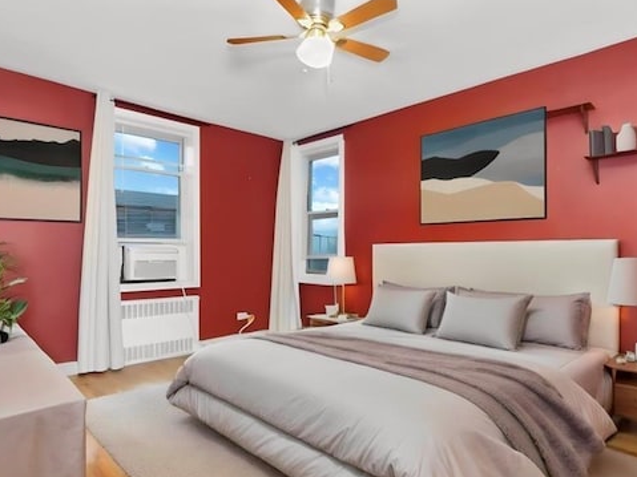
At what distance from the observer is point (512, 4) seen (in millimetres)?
2525

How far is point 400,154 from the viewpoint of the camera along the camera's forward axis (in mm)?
4360

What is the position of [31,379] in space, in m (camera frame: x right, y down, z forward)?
(-1.30, 0.64, 1.89)

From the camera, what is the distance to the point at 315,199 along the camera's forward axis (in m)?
5.57

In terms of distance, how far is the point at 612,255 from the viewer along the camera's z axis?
287 centimetres

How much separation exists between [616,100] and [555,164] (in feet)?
1.89

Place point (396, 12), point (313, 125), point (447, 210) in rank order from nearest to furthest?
point (396, 12) < point (447, 210) < point (313, 125)

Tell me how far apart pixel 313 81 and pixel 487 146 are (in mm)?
1644

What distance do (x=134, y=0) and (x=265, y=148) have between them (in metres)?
2.95

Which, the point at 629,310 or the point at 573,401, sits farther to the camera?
the point at 629,310

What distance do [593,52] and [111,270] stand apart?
4.46 metres

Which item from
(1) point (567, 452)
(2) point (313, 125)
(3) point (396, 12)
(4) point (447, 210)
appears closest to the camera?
(1) point (567, 452)

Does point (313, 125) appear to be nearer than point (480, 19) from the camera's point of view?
No

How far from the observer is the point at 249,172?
528cm

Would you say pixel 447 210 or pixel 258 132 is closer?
pixel 447 210

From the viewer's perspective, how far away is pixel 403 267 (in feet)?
13.5

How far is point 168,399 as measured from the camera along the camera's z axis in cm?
282

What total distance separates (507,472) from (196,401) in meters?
1.85

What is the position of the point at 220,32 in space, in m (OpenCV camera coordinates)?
(-0.68, -1.42, 2.89)

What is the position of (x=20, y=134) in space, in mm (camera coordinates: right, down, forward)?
(-2565, -893, 3622)

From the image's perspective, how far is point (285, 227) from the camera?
17.8 ft

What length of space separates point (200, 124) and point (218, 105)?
579 mm

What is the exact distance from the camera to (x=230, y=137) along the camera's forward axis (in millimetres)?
5096
